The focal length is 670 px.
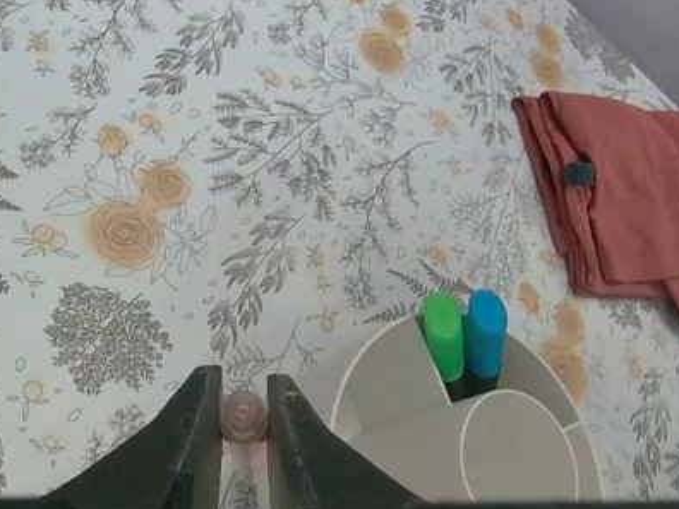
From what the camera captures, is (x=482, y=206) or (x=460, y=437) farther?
(x=482, y=206)

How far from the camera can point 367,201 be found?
45.2 cm

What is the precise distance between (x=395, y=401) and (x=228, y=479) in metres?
0.092

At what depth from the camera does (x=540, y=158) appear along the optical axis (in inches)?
21.88

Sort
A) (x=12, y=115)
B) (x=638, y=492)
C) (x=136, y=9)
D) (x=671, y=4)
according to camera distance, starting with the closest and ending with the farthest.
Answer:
(x=12, y=115), (x=136, y=9), (x=638, y=492), (x=671, y=4)

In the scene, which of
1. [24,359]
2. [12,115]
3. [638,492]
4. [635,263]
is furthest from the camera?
[635,263]

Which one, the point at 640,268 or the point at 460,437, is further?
the point at 640,268

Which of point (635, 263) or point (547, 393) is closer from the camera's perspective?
point (547, 393)

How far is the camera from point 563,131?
563mm

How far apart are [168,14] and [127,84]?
0.218ft

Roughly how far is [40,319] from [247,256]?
0.123 m

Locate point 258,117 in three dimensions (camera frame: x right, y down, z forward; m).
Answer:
(-0.053, -0.087, 0.432)

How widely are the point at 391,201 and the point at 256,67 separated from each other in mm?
126

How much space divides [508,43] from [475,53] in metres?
0.047

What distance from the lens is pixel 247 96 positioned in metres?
0.434

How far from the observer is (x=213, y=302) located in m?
0.362

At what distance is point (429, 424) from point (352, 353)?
4.4 cm

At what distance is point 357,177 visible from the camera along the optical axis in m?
0.456

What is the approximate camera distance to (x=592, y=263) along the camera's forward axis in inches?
20.43

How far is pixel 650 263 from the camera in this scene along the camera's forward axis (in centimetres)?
55.4

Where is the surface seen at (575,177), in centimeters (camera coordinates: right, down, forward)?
(16.9, -5.5, 51.9)

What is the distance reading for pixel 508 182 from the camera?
53.6 cm

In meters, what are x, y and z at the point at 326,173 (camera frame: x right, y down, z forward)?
(-0.010, -0.052, 0.443)
